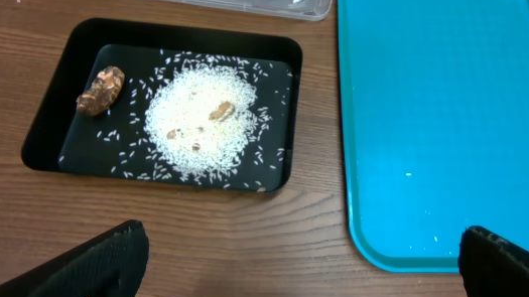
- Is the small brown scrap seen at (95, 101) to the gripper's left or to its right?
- Left
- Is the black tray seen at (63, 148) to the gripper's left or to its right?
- Left
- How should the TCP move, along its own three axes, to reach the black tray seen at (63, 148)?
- Left 27 cm; down 11 cm; forward 24 cm
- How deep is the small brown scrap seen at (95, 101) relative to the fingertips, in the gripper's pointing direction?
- 26 cm
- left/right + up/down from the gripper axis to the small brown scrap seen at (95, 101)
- Left 23 cm; down 6 cm
